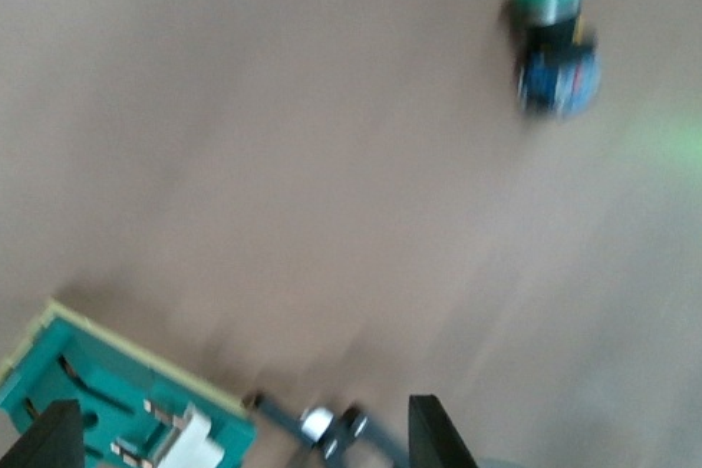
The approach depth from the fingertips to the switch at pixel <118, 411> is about 5.9 centimetres.
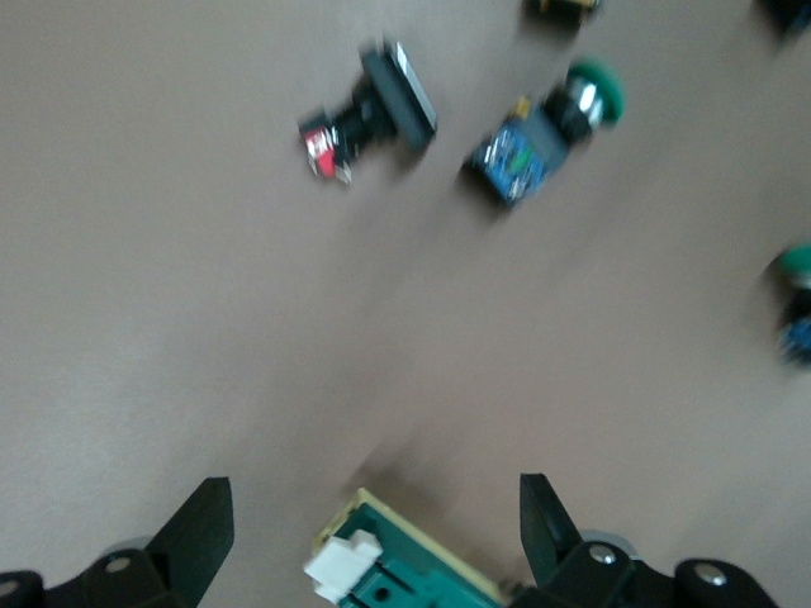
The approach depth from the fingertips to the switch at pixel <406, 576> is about 8.0 centimetres.
